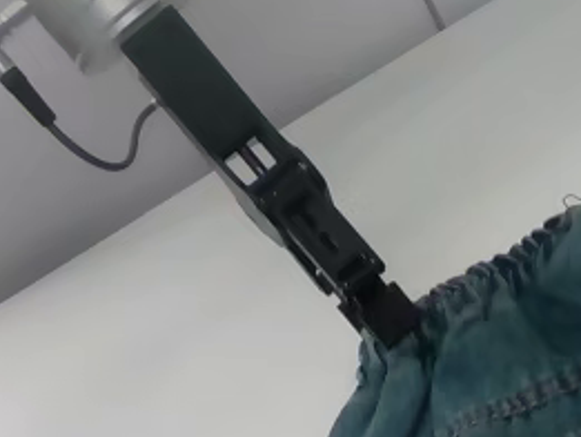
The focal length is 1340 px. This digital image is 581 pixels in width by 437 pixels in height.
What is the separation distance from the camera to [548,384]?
46.1 centimetres

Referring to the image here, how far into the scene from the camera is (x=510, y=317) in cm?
50.1

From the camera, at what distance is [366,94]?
81.3cm

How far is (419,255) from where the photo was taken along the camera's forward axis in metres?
0.600

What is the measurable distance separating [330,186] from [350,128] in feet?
0.220

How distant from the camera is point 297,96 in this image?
0.857 m

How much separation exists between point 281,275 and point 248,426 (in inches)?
4.78

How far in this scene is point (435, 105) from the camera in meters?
0.743

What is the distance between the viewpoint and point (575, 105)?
25.58 inches

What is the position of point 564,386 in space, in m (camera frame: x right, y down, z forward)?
(0.093, 0.057, 0.457)

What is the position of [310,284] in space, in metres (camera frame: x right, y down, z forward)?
(0.009, 0.031, 0.633)

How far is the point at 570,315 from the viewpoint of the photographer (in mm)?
481

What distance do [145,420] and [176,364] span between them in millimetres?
38

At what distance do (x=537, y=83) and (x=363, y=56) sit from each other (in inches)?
7.16

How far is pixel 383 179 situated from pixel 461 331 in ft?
0.638

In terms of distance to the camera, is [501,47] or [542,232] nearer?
[542,232]

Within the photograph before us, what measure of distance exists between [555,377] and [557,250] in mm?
61

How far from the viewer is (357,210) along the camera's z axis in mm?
678

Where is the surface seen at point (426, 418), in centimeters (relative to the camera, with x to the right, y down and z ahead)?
(4.8, 7.1, 47.9)
